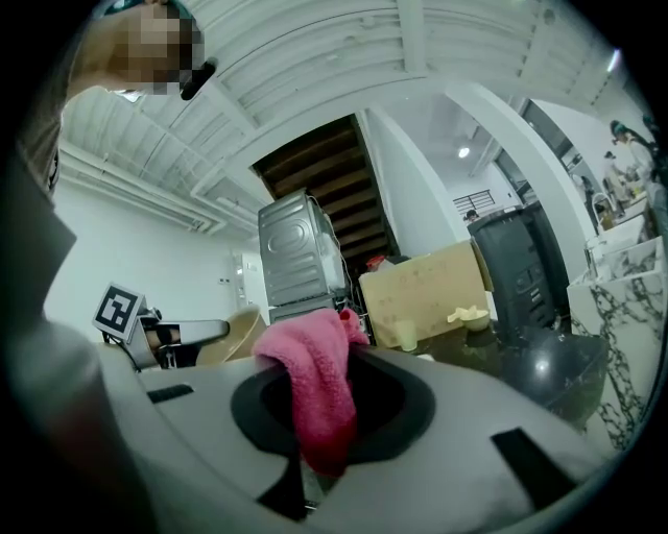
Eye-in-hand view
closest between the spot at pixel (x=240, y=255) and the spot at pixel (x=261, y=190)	the spot at pixel (x=261, y=190)
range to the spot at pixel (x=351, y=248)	252.4 cm
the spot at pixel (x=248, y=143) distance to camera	117.2 cm
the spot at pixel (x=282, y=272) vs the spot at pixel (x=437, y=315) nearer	the spot at pixel (x=437, y=315)
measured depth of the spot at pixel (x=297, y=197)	114.8 cm
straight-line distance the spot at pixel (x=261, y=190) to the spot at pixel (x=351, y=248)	156.6 cm
